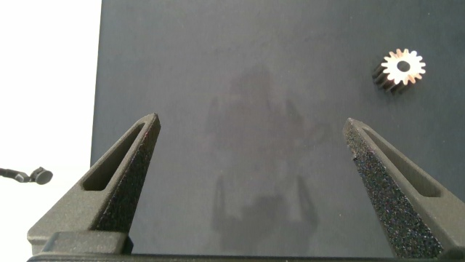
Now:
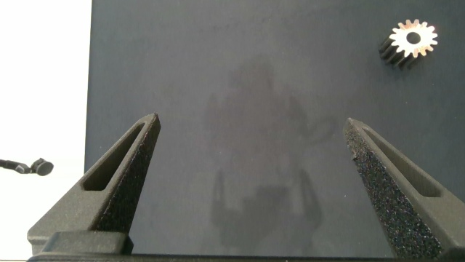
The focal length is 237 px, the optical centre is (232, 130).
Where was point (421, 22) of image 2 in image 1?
[410, 51]
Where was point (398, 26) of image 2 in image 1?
[389, 55]
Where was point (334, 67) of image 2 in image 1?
[330, 90]
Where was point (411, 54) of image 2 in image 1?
[402, 81]
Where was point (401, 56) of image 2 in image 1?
[392, 83]
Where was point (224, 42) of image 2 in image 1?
[225, 65]
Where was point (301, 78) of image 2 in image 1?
[299, 100]
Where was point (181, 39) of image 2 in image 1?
[184, 61]
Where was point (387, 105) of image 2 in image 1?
[380, 128]
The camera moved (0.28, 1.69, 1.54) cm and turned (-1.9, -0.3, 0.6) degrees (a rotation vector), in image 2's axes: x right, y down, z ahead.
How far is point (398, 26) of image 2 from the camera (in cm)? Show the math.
Same point in image 1: (389, 55)
Lens distortion: small
With the camera's turn undone = (389, 55) rotated by (1.9, 0.3, -0.6) degrees = (392, 44)
Disparity in y = 44 - 26 = 18 px
Pixels from centre = 44 - 130 = -86 px
Depth = (focal length × move down - pixels from centre × move ahead) / disparity = (237 × 1.69 - (-86) × 1.54) / 18 = (400.53 - (-132.44)) / 18 = 532.97 / 18 = 29.6 cm
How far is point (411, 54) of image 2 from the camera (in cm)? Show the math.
Same point in image 1: (402, 81)
Lens distortion: small
With the camera's turn undone = (402, 81) rotated by (1.9, 0.3, -0.6) degrees = (405, 71)
Disparity in y = 71 - 54 = 17 px
Pixels from centre = 71 - 130 = -59 px
Depth = (focal length × move down - pixels from centre × move ahead) / disparity = (237 × 1.69 - (-59) × 1.54) / 17 = (400.53 - (-90.86)) / 17 = 491.39 / 17 = 28.9 cm
